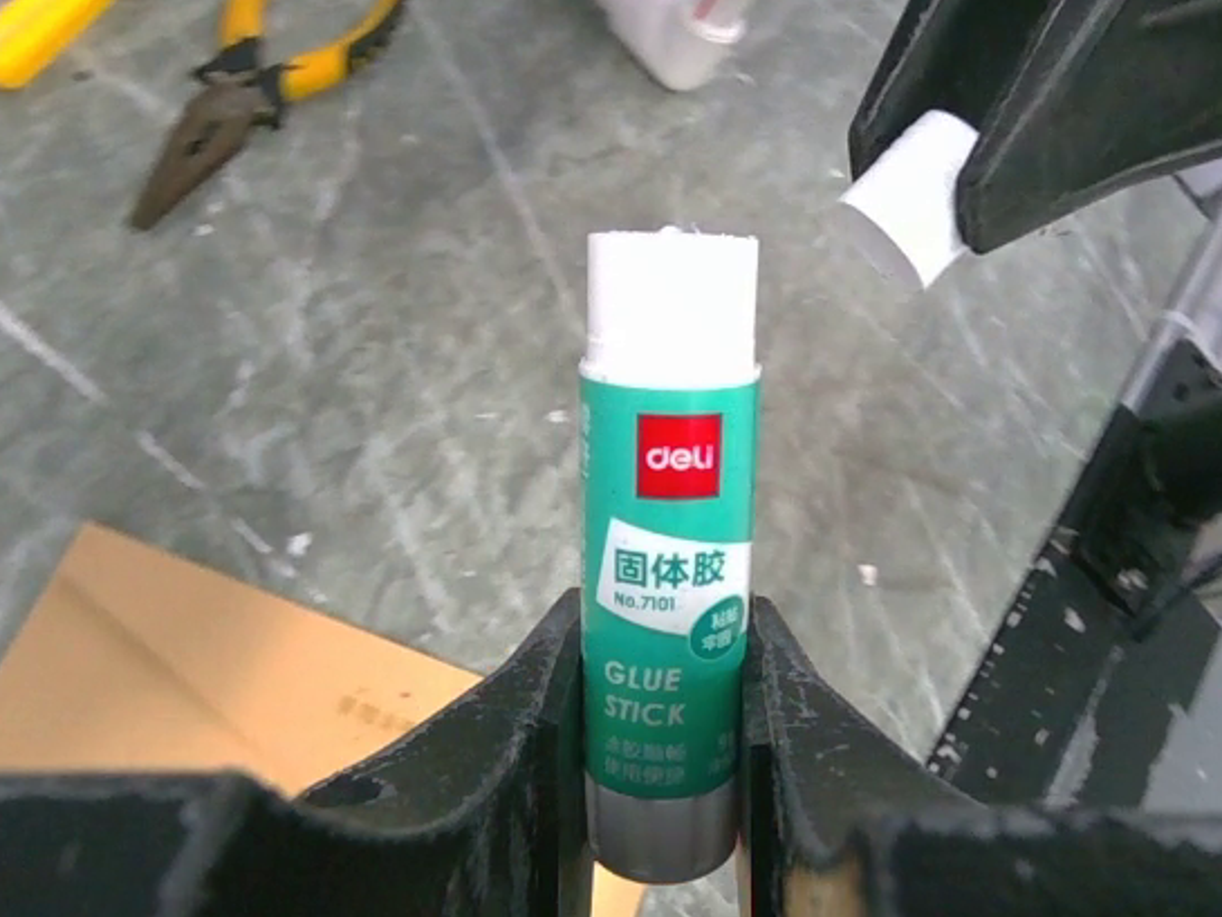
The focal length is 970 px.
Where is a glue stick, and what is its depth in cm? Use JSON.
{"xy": [669, 368], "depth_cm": 9.5}
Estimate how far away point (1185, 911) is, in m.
0.03
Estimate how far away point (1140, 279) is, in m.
0.62
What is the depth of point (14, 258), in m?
0.32
